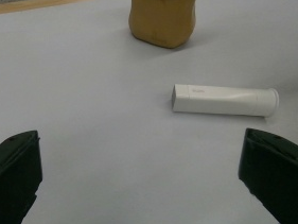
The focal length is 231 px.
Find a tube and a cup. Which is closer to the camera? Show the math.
Tube: at (224, 99), depth: about 20.2 cm
Cup: at (161, 19), depth: about 26.4 cm
Compare the depths: 20.2 < 26.4
Closer: tube
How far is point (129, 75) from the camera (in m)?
0.25
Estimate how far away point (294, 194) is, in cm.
6.2
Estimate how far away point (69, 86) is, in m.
0.24
